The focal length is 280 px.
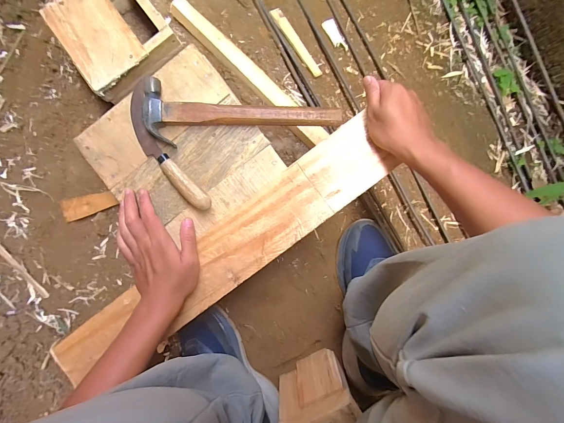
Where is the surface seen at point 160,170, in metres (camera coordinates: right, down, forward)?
(-0.181, -0.060, 0.422)

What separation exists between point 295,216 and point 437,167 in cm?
19.5

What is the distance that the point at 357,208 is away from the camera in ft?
1.87

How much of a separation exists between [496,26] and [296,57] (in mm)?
442

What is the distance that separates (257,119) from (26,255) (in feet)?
1.88

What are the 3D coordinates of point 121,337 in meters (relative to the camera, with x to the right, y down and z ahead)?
(-0.201, 0.158, 0.354)

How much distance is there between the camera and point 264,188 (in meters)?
0.42

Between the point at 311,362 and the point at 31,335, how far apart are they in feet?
1.92

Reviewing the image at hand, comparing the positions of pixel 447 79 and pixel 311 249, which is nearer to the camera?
pixel 311 249

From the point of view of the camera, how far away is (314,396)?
0.43 m

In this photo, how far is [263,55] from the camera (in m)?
0.54

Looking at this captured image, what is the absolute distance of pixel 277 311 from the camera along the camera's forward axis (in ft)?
1.72

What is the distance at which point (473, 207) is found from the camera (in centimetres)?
30.8

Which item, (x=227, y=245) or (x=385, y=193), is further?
(x=385, y=193)

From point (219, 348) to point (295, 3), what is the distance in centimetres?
67.7

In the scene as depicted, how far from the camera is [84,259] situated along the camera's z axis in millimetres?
586

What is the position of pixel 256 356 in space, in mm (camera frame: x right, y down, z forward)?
(-48, 273, 531)

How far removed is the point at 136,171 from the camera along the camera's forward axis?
1.382 ft

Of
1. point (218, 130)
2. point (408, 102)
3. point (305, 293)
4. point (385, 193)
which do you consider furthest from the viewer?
point (385, 193)

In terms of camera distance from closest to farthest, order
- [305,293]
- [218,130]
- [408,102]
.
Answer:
[408,102], [218,130], [305,293]

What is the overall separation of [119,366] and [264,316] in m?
0.25

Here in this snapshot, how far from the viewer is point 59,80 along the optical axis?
0.54m

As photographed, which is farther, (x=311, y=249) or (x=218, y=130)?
(x=311, y=249)
